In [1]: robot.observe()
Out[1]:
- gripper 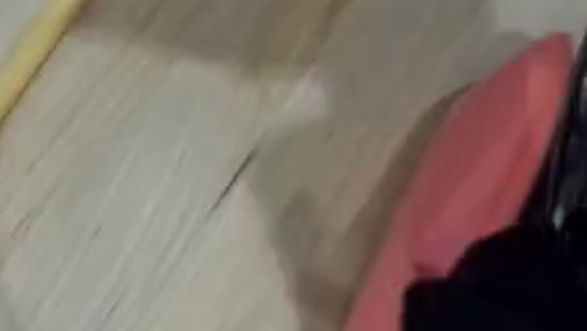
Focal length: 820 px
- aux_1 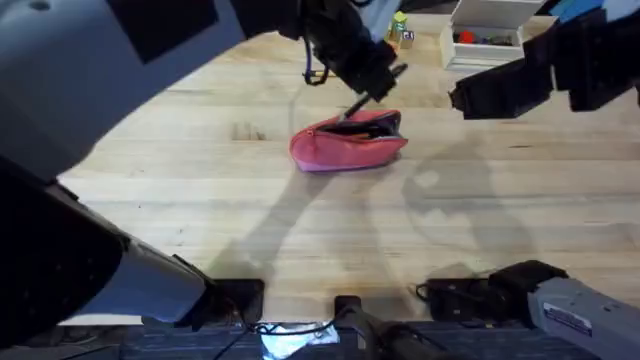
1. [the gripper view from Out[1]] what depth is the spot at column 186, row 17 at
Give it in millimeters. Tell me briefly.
The camera is 345 mm from the spot at column 186, row 17.
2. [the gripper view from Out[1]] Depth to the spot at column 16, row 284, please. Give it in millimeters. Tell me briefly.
Maybe 346 mm.
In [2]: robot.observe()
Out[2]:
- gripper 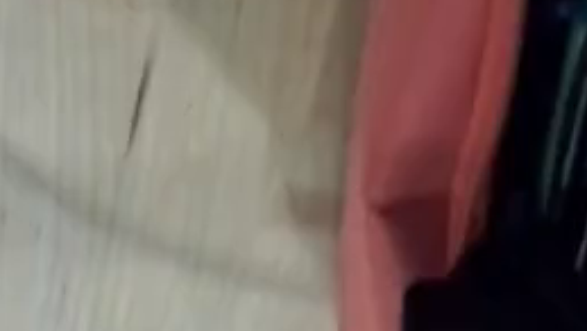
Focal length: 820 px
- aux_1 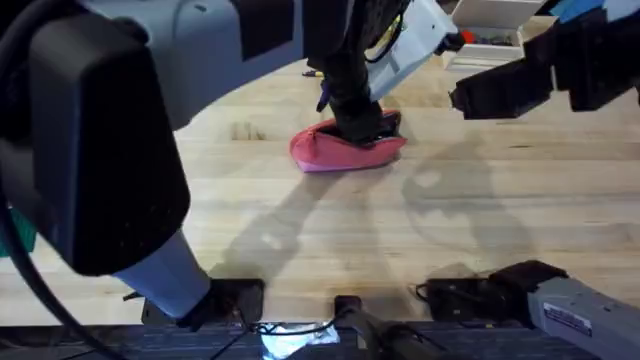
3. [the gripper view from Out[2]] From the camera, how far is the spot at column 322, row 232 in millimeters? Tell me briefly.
About 271 mm.
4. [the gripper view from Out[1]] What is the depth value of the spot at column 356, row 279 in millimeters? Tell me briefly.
Estimated at 348 mm.
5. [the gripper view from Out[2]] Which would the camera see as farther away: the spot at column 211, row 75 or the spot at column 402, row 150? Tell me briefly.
I'd go with the spot at column 211, row 75.
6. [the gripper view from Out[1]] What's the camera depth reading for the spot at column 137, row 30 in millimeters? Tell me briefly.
Roughly 345 mm.
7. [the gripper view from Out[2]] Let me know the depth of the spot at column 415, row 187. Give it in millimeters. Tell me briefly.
The camera is 192 mm from the spot at column 415, row 187.
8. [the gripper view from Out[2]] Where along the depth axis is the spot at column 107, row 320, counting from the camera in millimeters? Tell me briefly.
Its depth is about 284 mm.
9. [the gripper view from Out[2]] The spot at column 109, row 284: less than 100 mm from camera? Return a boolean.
false
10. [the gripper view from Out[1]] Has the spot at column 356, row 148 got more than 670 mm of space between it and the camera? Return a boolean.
false
